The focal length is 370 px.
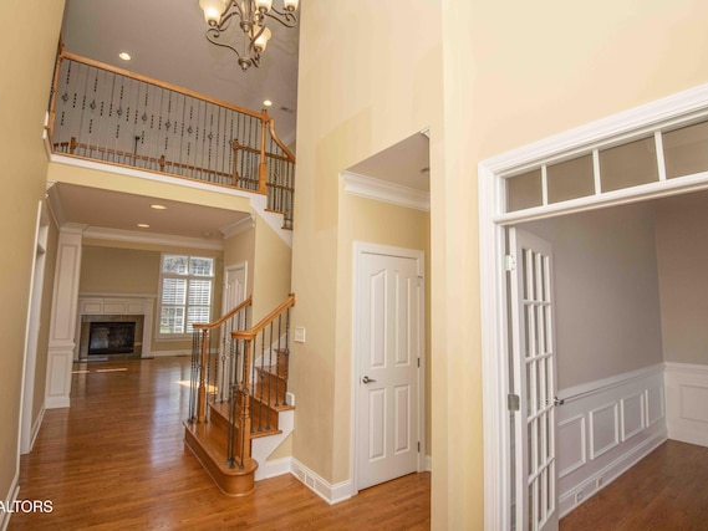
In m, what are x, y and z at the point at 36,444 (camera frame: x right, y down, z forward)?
(-3.46, 1.95, 3.86)

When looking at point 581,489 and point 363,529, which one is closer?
point 363,529

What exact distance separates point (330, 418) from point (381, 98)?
8.62 ft

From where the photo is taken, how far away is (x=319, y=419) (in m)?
3.25

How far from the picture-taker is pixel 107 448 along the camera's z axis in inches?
152

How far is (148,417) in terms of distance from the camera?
16.2 ft

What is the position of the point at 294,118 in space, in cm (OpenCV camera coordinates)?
(-120, -292, 726)

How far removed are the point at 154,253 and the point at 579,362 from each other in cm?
1051

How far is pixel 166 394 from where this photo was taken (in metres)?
6.18

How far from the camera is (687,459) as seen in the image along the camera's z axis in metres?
4.15

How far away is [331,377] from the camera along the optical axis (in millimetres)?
3145

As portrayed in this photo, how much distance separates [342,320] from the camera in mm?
3155

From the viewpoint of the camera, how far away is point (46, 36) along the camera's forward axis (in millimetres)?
2519

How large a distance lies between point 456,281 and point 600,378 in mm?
2324

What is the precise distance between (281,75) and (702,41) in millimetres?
5680

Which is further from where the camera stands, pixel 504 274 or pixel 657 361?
pixel 657 361

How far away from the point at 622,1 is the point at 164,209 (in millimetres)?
4730

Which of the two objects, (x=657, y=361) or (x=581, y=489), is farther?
(x=657, y=361)

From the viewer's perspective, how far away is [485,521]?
205 cm

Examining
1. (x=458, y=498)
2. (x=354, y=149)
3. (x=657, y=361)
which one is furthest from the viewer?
(x=657, y=361)

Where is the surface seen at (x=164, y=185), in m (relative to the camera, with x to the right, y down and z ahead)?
(-2.15, -0.90, 4.08)

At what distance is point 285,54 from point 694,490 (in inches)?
276

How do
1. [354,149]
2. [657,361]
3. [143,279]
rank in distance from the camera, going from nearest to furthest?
[354,149]
[657,361]
[143,279]
